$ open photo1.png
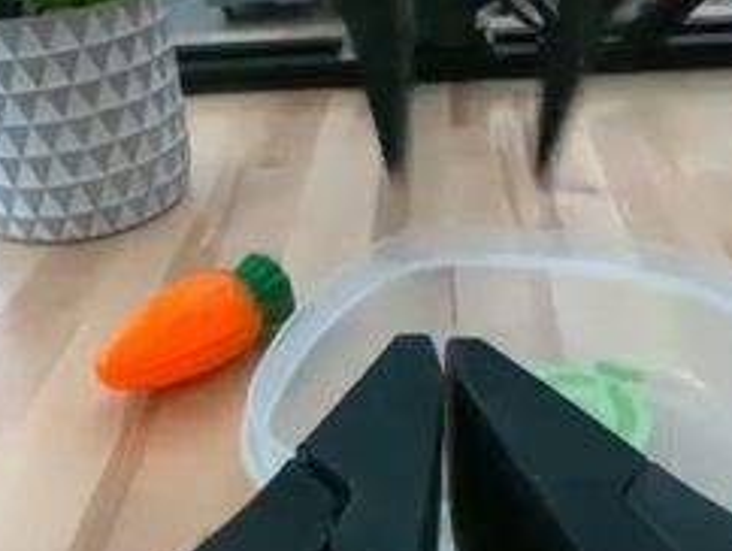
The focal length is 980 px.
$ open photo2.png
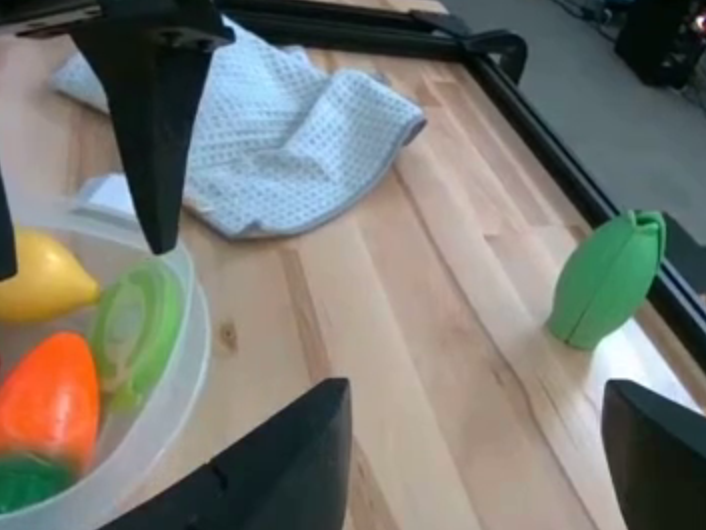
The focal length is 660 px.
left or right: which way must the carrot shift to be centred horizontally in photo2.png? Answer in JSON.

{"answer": "right"}

